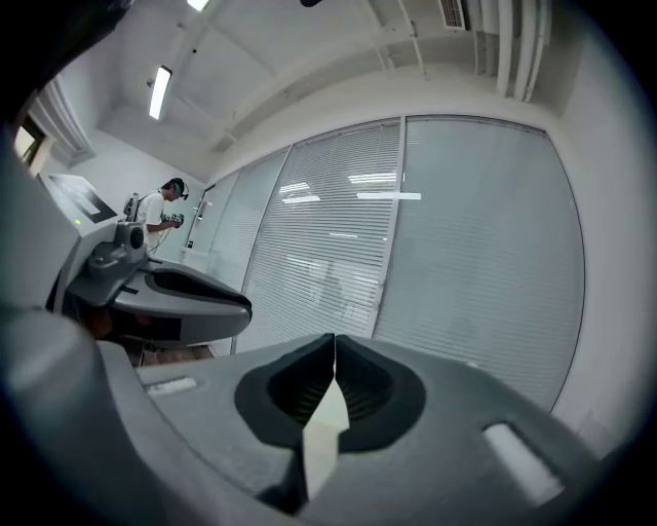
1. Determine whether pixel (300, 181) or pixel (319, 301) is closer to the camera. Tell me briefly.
Between pixel (300, 181) and pixel (319, 301), the one that comes first in depth is pixel (319, 301).
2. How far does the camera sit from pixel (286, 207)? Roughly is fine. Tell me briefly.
Pixel (286, 207) appears at a camera distance of 1.2 m.
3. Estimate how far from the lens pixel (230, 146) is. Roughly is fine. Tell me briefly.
Pixel (230, 146) is at a depth of 2.9 m.
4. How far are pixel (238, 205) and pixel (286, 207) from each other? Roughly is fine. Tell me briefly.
The distance separating pixel (238, 205) and pixel (286, 207) is roughly 1.0 m.
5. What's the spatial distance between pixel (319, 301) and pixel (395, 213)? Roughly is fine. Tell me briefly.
Going straight from pixel (319, 301) to pixel (395, 213) covers 0.7 m.
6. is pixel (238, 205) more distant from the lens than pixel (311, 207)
Yes
